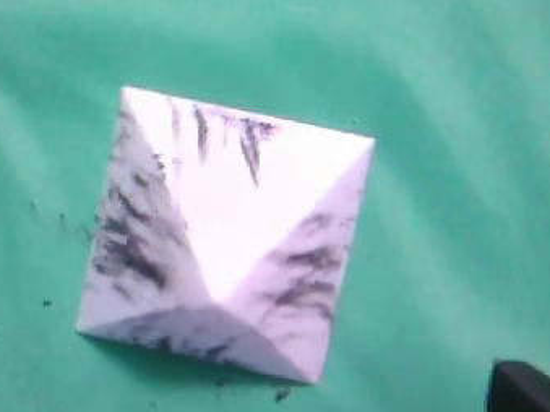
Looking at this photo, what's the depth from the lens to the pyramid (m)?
0.188m

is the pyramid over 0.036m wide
yes

